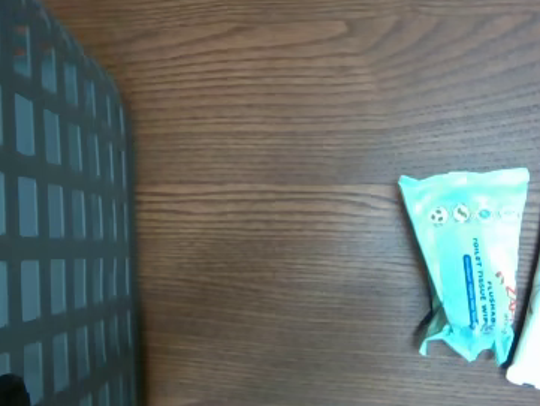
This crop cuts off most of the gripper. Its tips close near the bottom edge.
Input: Give the lateral move that would center the gripper on the teal pouch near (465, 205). I need it in mm.
Output: 125 millimetres to the right
Input: Approach-axis distance from fingertips to the teal pouch, please. I need it in mm.
Output: around 224 millimetres
